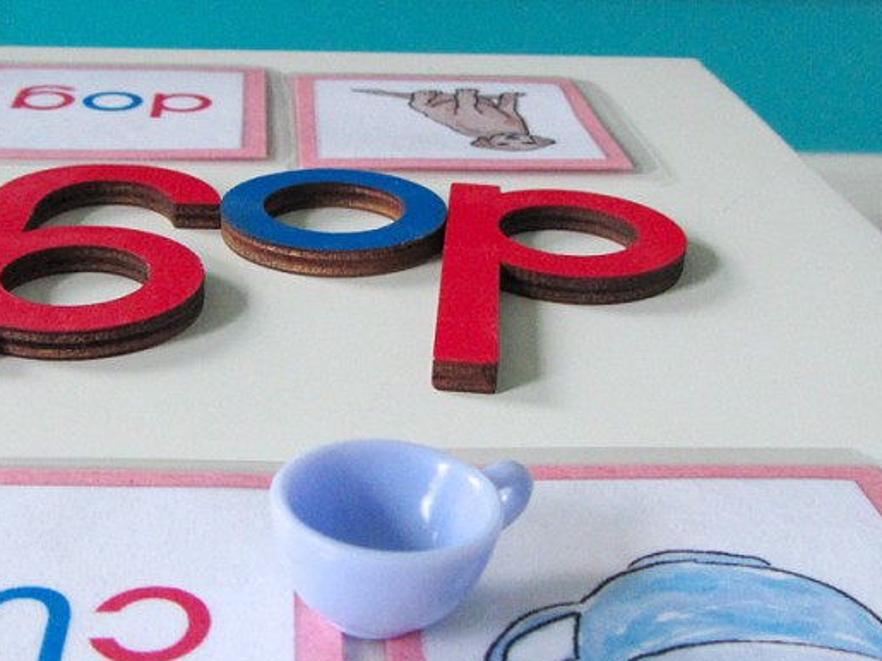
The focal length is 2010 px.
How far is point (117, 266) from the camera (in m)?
0.305
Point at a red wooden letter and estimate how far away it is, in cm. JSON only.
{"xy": [69, 250], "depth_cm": 30.2}
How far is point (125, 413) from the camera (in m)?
0.258
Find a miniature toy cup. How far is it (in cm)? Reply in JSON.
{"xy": [389, 531], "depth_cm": 22.2}
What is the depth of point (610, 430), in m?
0.257
